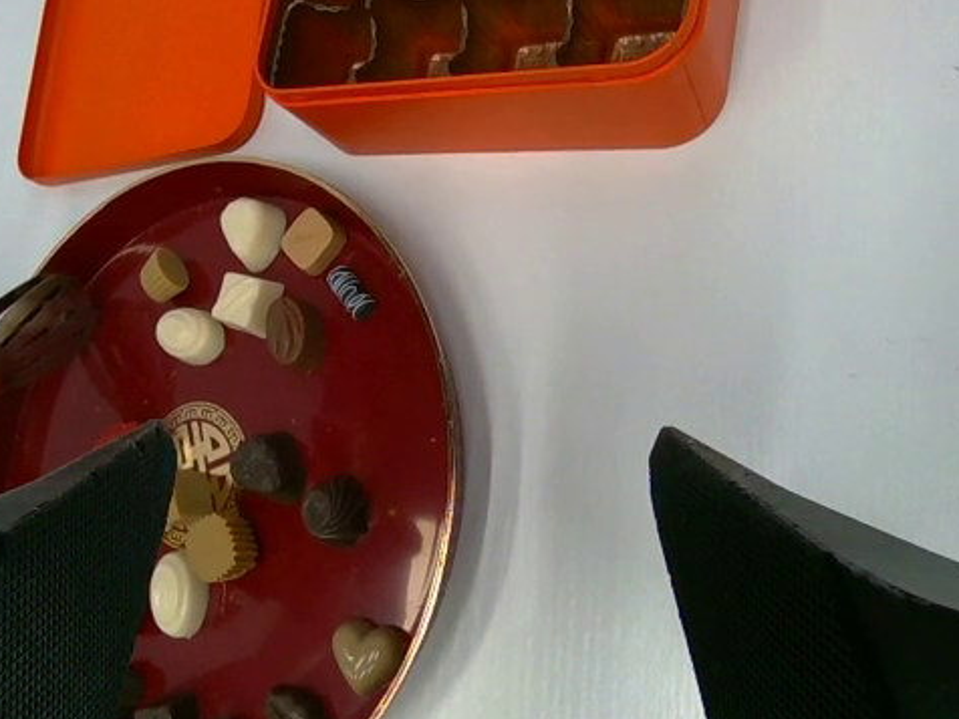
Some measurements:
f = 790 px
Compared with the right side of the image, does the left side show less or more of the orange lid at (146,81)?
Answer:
more
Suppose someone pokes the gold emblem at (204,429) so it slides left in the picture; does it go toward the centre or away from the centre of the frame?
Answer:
away from the centre
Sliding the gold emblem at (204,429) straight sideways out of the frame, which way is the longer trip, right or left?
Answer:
right
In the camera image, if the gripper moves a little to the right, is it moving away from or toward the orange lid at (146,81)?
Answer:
away from
